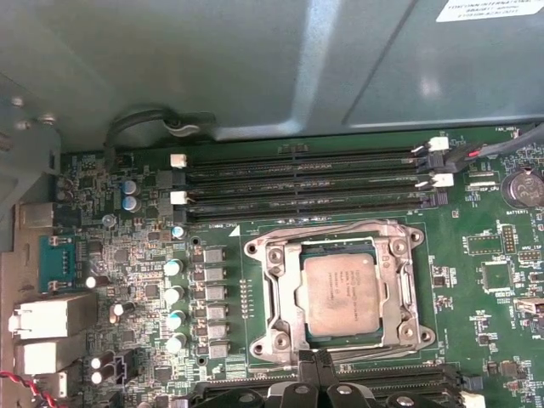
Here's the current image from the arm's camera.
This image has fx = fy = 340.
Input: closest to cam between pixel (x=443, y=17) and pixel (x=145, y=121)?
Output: Pixel (x=443, y=17)
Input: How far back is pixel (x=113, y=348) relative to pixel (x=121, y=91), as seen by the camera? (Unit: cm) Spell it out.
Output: Five centimetres
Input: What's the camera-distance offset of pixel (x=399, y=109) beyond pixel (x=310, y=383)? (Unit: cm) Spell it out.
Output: Six centimetres
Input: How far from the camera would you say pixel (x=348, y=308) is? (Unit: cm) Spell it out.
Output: Eighteen centimetres
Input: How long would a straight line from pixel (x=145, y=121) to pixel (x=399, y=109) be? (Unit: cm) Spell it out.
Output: Thirteen centimetres
